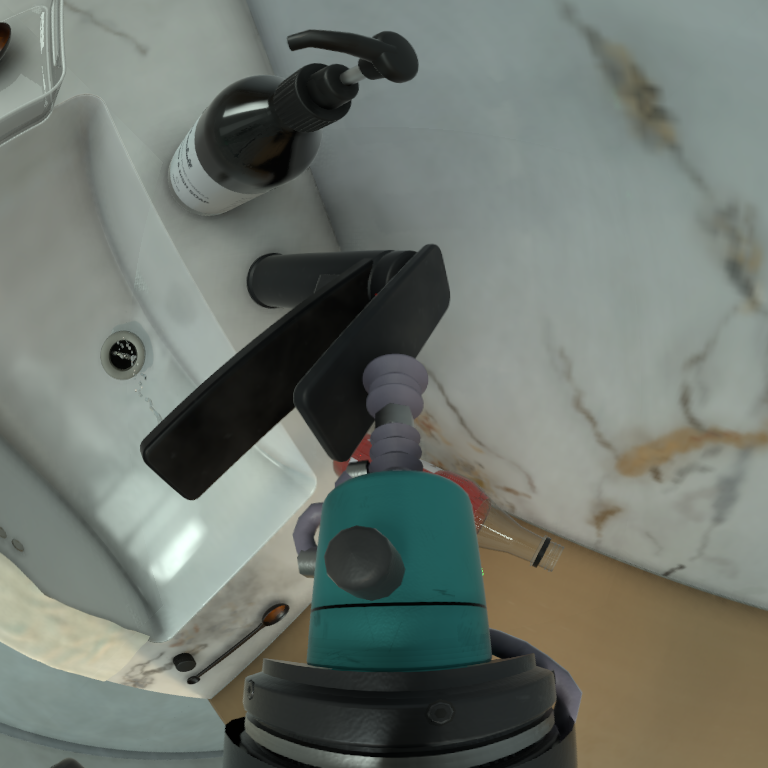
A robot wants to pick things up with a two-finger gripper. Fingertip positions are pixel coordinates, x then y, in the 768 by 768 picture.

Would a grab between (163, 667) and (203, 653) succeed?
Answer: Yes

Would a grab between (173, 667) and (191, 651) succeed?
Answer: Yes

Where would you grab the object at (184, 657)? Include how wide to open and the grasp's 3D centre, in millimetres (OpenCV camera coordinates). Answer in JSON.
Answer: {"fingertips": [[166, 665], [198, 654]], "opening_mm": 53, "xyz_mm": [-275, 377, 271]}

